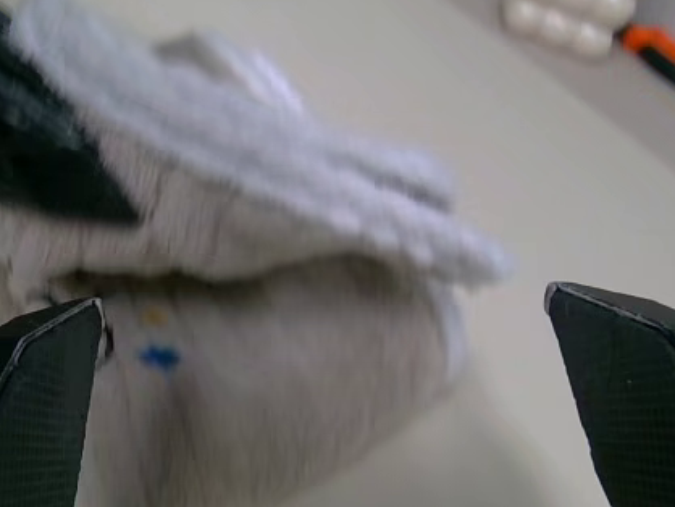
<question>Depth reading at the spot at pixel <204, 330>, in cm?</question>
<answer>17.5 centimetres.</answer>
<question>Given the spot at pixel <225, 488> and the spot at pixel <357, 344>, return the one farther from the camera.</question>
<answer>The spot at pixel <357, 344>.</answer>
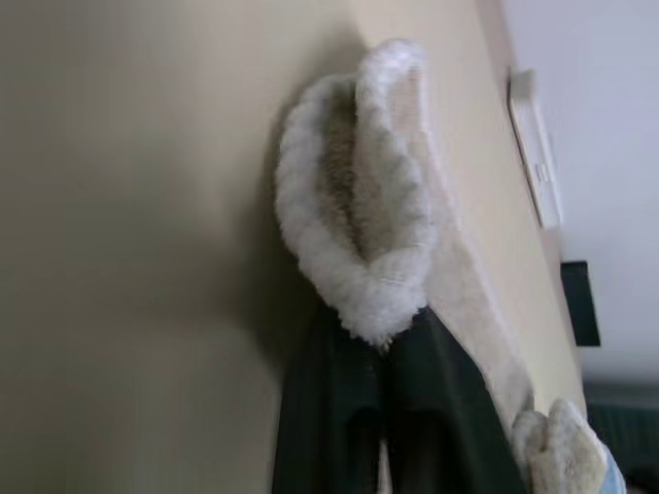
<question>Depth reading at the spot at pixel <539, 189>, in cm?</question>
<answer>47.2 centimetres.</answer>
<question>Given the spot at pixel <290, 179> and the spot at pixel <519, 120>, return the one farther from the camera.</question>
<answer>The spot at pixel <519, 120>.</answer>
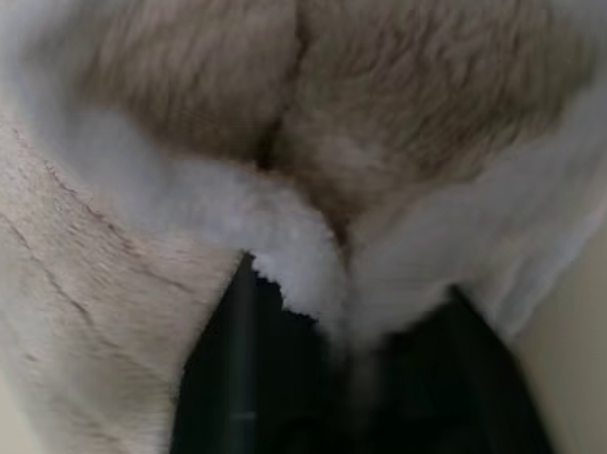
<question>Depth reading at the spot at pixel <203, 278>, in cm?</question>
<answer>7.8 centimetres.</answer>
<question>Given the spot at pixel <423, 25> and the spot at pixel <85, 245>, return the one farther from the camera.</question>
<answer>The spot at pixel <85, 245>.</answer>
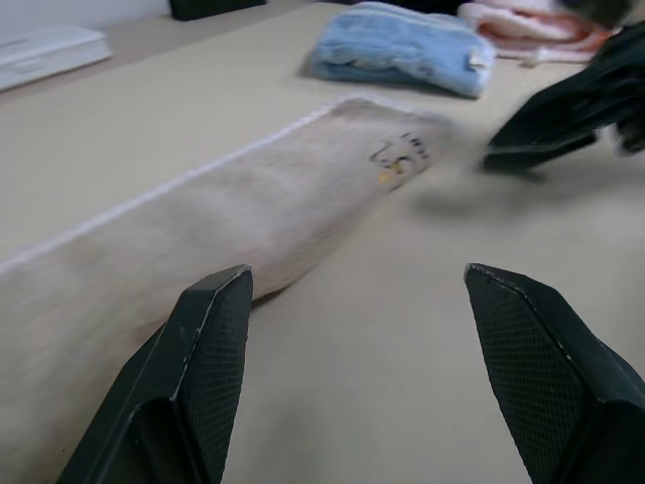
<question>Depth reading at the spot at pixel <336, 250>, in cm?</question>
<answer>19.8 centimetres.</answer>
